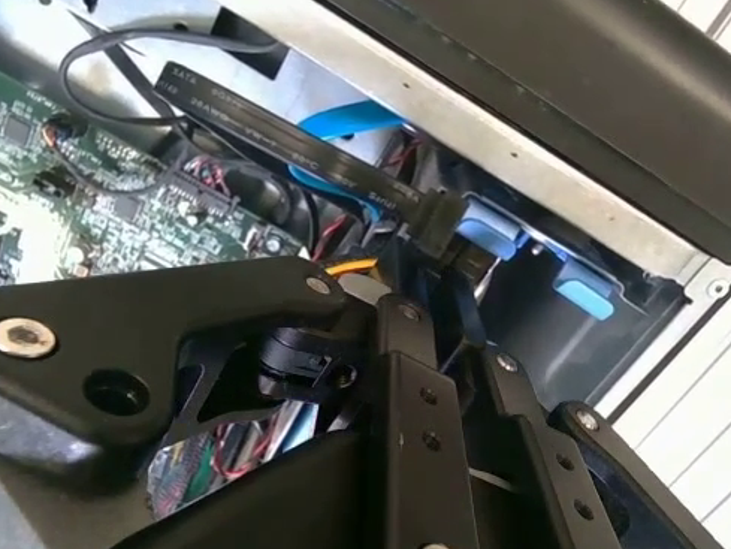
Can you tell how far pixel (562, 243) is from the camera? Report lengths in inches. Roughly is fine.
6 in
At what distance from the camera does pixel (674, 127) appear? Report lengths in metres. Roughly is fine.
0.13 m
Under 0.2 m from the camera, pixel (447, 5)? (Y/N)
Y
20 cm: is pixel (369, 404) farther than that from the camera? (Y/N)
N
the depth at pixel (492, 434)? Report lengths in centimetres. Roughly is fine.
10 cm
